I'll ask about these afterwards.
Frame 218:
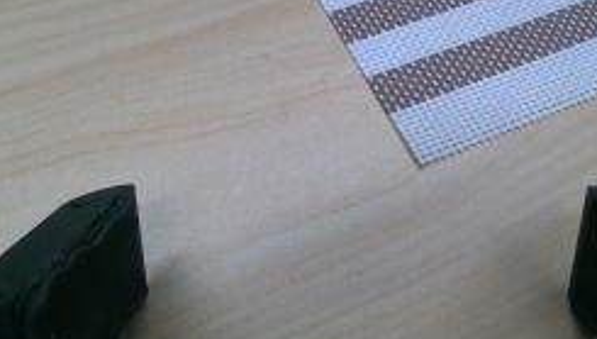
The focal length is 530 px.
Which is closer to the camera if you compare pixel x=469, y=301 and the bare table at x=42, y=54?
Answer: Pixel x=469, y=301.
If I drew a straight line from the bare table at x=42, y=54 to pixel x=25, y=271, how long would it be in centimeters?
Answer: 8.4 cm.
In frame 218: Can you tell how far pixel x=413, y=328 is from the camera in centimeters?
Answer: 9.8 cm.
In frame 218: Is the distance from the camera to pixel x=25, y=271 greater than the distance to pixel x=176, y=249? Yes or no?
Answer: No.
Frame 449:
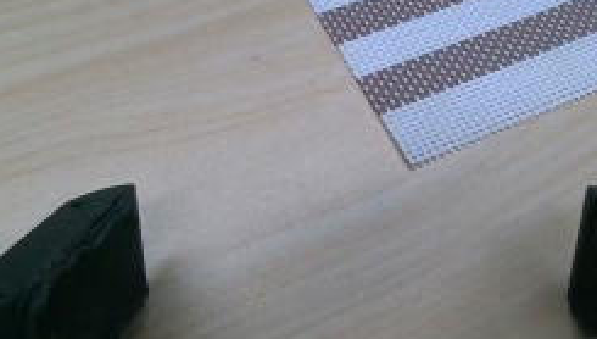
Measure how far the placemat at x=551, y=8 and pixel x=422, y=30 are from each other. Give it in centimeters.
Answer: 3.6 cm.
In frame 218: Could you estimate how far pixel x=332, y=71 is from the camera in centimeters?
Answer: 12.8 cm.
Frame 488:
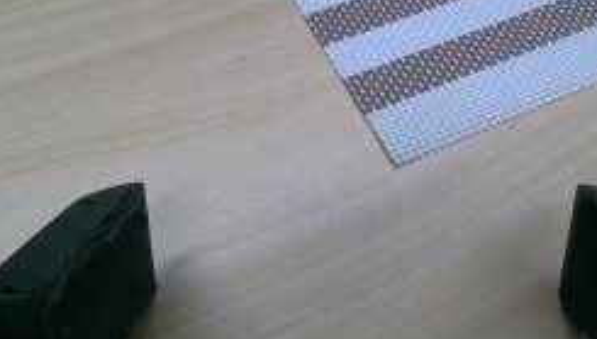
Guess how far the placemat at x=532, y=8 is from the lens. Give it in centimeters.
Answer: 13.9 cm.
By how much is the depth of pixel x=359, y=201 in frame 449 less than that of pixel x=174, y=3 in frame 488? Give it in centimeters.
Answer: 3.1 cm.
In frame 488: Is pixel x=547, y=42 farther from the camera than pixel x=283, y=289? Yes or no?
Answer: Yes.
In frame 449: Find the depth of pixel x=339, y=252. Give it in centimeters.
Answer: 10.6 cm.
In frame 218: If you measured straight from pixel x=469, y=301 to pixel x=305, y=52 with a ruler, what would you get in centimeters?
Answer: 7.0 cm.
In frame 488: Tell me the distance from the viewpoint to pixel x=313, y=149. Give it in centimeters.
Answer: 11.9 cm.
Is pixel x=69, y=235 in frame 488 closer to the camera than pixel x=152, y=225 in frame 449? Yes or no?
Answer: Yes.
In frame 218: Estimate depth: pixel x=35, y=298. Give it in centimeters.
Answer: 6.3 cm.
